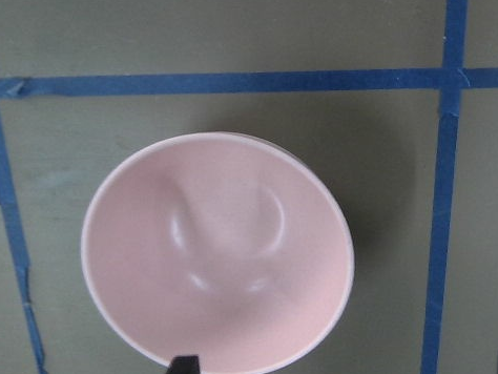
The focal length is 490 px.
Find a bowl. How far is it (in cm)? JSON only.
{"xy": [218, 255], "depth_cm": 26.6}
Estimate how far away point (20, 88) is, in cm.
24.4
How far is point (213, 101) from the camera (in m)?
0.244
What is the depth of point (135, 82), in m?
0.242
